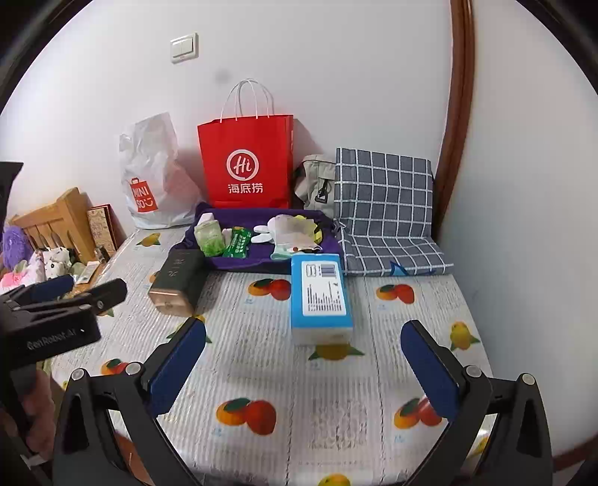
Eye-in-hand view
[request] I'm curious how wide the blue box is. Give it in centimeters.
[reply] 9.0 centimeters
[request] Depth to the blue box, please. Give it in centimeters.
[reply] 35.1 centimeters
